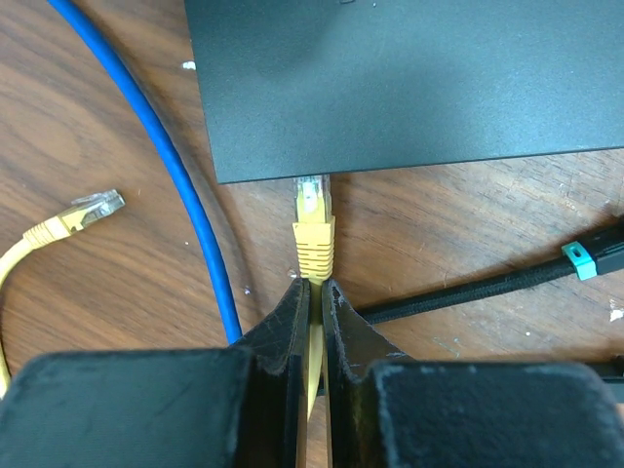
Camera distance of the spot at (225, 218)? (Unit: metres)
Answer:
I'd say 0.151 metres.
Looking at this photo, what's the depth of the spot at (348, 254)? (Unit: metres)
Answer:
About 0.145 metres.
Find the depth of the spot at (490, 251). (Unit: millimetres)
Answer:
Roughly 134 millimetres.
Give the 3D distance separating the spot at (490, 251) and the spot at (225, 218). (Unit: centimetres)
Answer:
They're about 10.0 centimetres apart.
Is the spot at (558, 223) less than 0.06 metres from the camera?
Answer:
No.
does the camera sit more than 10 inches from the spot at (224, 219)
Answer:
No.
